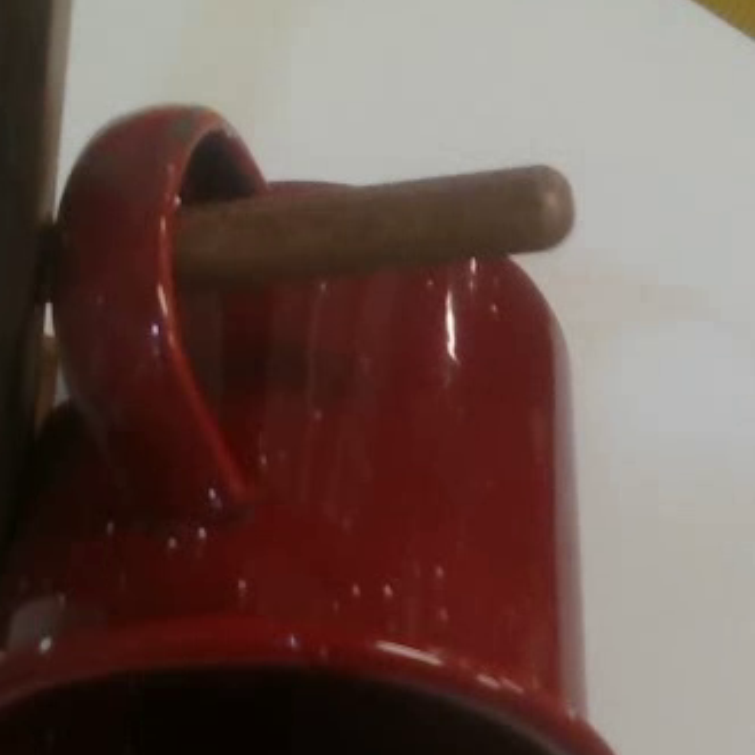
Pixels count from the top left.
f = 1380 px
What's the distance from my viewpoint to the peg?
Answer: Roughly 14.9 centimetres
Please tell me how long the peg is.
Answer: Roughly 4.4 centimetres
